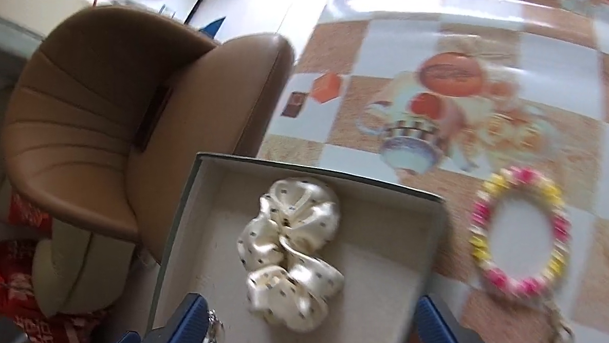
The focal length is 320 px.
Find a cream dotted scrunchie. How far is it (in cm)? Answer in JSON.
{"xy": [292, 285], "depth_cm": 18.1}
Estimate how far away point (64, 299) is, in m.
1.016
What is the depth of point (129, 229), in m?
0.599
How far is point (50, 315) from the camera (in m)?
0.974
